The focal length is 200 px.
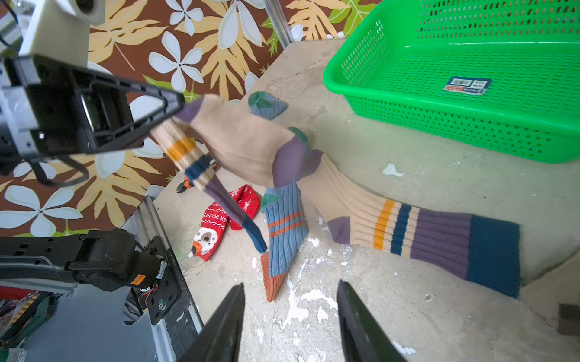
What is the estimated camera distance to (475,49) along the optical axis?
358 millimetres

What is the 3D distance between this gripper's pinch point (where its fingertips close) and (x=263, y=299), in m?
0.260

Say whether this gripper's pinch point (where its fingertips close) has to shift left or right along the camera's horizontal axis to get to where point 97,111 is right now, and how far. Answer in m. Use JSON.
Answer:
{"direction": "left", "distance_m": 0.163}

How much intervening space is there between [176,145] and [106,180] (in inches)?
22.07

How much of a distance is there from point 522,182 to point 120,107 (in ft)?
1.468

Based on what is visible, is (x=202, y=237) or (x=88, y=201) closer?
(x=202, y=237)

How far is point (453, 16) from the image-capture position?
362 mm

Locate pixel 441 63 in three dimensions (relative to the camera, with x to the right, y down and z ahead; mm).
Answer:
(284, -203, 377)

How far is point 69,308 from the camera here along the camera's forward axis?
1.785 ft

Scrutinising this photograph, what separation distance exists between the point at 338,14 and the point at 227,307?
734 millimetres

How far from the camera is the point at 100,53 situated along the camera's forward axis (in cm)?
48.4

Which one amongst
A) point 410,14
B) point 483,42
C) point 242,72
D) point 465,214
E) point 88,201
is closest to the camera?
point 465,214

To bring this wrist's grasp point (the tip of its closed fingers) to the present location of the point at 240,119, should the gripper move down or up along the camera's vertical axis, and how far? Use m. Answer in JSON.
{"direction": "up", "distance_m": 0.109}

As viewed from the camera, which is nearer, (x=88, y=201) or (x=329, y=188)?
(x=329, y=188)

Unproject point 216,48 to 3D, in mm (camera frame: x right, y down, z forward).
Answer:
(-230, -393, 649)

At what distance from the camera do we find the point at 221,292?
36.1 cm

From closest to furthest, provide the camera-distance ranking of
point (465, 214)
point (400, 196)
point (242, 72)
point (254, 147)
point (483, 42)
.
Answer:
point (254, 147)
point (465, 214)
point (400, 196)
point (483, 42)
point (242, 72)

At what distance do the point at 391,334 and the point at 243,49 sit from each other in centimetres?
80.2

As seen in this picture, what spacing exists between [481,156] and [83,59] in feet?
1.511

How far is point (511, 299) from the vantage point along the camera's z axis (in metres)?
0.202

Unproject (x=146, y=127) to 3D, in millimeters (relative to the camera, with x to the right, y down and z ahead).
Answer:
(-128, -45, 183)

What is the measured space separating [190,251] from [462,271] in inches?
17.89

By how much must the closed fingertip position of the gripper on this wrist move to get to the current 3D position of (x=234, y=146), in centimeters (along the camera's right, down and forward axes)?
(-5.6, -8.3, 11.2)

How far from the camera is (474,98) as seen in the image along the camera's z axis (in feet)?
1.033

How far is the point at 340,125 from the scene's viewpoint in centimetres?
42.7

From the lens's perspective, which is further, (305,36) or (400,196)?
(305,36)

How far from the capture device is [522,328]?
191 millimetres
